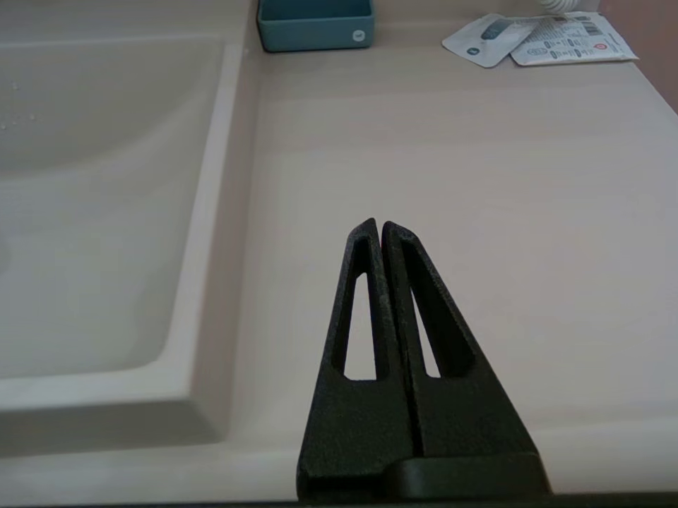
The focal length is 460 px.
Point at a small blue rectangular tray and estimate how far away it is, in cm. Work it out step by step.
Location: (303, 25)
Edge pixels: (258, 26), (373, 26)
Apparent size = 373 − 258 = 115 px
Actual size ≈ 11.4 cm
Distance from the camera = focal length × actual size / apparent size = 460 × 11.4 / 115 = 45.6 cm
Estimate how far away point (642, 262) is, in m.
0.305
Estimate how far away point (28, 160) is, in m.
0.441
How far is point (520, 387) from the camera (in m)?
0.255
